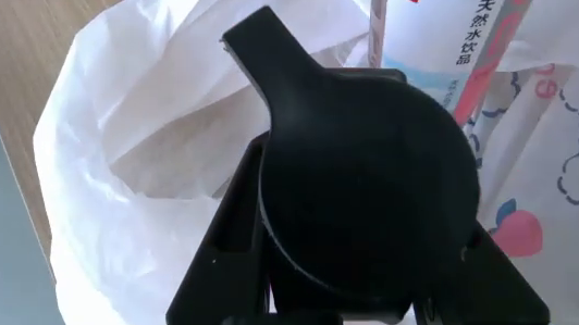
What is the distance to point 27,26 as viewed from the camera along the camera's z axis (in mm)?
365

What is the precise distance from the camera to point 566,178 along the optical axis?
162 millimetres

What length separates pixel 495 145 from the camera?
0.195 meters

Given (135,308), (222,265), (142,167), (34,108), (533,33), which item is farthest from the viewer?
(34,108)

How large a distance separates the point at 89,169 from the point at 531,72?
0.772ft

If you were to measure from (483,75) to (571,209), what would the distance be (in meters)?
0.078

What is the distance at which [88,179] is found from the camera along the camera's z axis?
0.563 ft

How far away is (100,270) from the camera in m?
0.148

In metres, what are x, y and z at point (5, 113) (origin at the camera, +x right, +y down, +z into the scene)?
(-0.248, -0.043, 0.313)

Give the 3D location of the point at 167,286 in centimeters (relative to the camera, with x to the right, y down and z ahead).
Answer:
(-5.1, 5.2, 15.0)

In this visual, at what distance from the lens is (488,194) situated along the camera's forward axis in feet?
0.615

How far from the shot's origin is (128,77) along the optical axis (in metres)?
0.229

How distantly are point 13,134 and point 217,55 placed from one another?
0.634ft

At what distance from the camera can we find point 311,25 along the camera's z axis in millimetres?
251

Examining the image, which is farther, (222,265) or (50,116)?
(50,116)

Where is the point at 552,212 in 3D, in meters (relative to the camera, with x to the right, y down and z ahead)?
(0.124, 0.024, 0.163)

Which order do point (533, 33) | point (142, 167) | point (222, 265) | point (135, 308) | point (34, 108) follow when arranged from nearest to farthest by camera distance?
1. point (222, 265)
2. point (135, 308)
3. point (533, 33)
4. point (142, 167)
5. point (34, 108)

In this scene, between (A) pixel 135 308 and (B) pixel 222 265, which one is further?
(A) pixel 135 308

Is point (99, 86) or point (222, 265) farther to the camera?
point (99, 86)

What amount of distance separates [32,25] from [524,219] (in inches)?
17.98

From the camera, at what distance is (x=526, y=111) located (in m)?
0.187

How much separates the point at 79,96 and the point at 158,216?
86mm

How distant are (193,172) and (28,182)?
136mm
